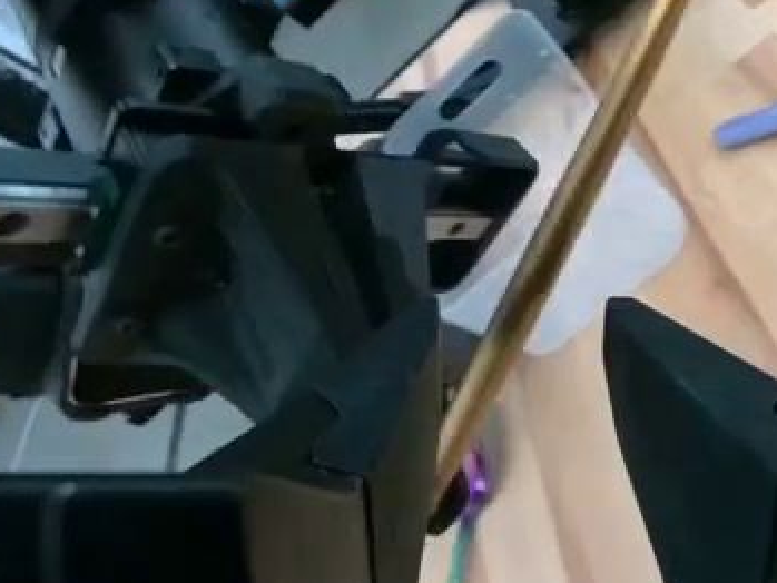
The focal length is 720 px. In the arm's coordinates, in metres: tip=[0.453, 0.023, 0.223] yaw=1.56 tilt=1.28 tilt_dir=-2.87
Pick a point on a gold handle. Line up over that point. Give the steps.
Gold handle: pixel (582, 196)
Going straight down, the gripper lands: right of the picture
Error right in the picture ≈ 0.008 m (measured parallel to the ground, though from here the point appears left of the landing spot)
Error up in the picture ≈ 0.027 m
Picture right, in the arm's axes = (cos(yaw), sin(yaw)) = (cos(1.56), sin(1.56)) = (0.011, 1.000)
Picture up, in the arm's axes = (-sin(yaw), cos(yaw)) = (-1.000, 0.011)
Move = error right * picture right + error up * picture up = 0.008 * (0.011, 1.000) + 0.027 * (-1.000, 0.011) = (-0.027, 0.008) m
Target = tip + move = (0.453, 0.023) + (-0.027, 0.008) = (0.426, 0.031) m
Distance to move = sqrt((-0.027)^2 + 0.008^2) = 0.028 m
Already lined up (within 0.02 m)? 0.028 >= 0.02, so no
